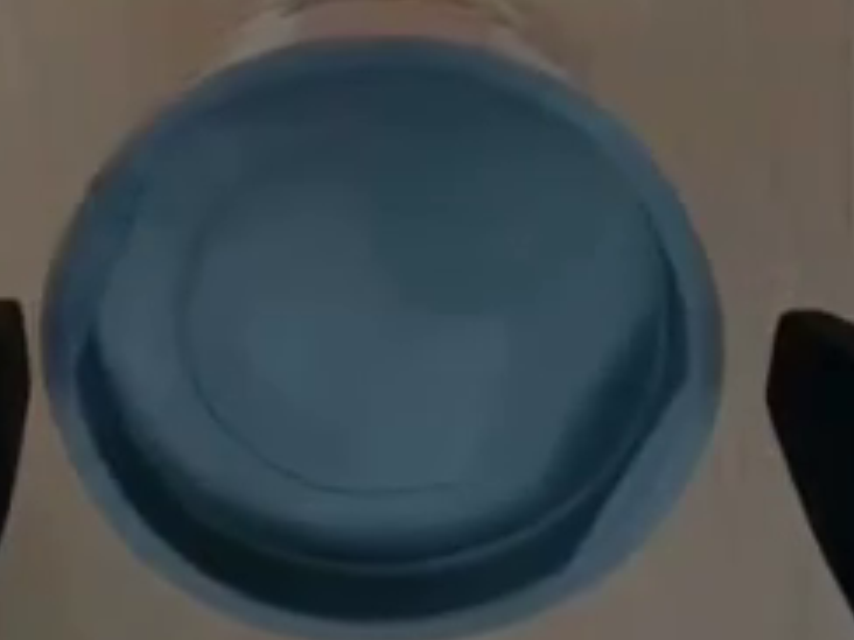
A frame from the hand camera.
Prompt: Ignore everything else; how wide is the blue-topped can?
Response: 6.5 centimetres

